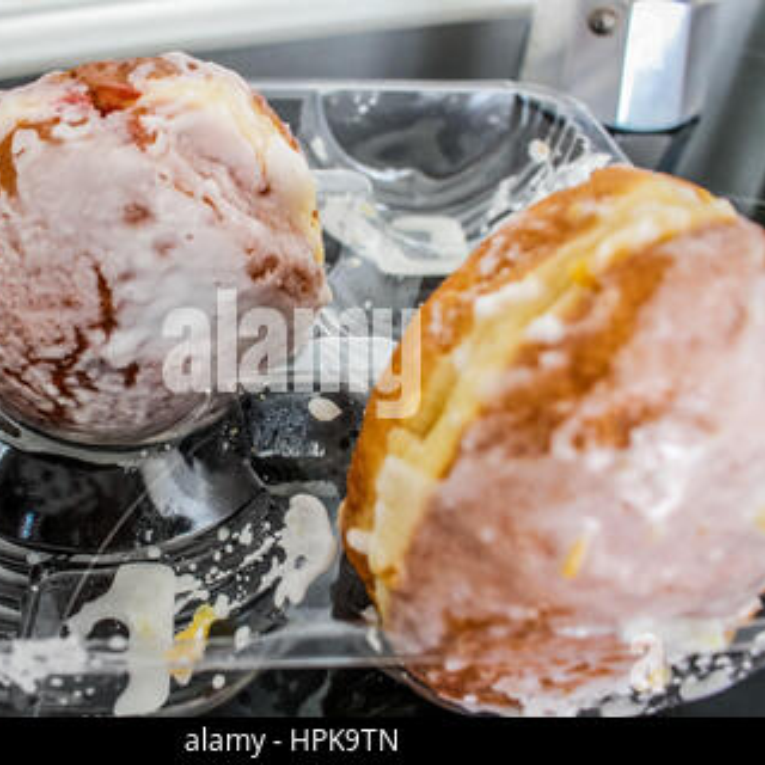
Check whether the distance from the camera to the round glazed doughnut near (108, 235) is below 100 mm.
No
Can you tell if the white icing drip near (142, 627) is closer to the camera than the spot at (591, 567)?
No
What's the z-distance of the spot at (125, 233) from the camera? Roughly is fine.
264 mm
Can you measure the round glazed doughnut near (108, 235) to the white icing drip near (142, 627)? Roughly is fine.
76 mm
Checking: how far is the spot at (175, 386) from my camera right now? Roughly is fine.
286 mm
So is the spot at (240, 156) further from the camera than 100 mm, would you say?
Yes
